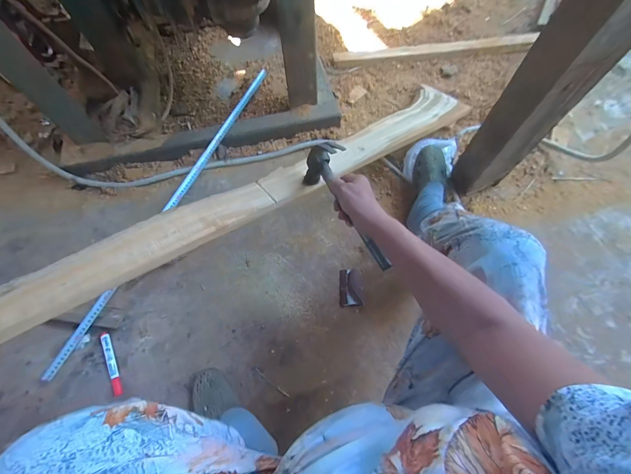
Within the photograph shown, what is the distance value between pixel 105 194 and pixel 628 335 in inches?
56.69

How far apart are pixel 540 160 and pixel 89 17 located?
55.04 inches

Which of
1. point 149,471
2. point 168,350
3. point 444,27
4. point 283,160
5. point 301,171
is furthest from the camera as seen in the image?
point 444,27

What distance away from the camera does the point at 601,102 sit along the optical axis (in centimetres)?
105.1

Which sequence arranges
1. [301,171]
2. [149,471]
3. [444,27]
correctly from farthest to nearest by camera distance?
[444,27], [301,171], [149,471]

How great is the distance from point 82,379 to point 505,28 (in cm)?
183.8

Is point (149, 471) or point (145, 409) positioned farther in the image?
point (145, 409)

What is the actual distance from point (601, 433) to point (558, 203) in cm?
89.5

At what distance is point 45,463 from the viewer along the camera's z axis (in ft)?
0.86

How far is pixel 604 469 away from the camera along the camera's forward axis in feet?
0.54

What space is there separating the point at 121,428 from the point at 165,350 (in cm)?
41.5

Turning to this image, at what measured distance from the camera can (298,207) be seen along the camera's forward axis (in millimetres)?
853

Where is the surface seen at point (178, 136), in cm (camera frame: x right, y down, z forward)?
(-41.6, -30.7, 90.6)

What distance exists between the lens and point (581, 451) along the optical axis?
0.18m

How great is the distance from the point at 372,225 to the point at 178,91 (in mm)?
987

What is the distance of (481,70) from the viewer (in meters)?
1.11

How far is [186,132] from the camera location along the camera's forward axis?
2.979ft

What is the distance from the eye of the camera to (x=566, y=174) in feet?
3.03

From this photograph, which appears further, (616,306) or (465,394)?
(616,306)

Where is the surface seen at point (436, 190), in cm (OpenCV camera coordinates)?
(30.7, -11.8, 75.4)

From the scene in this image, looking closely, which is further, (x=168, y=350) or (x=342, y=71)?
(x=342, y=71)

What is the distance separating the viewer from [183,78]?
1088 mm

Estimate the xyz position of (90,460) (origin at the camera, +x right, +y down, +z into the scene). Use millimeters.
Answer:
(-211, 210, 279)
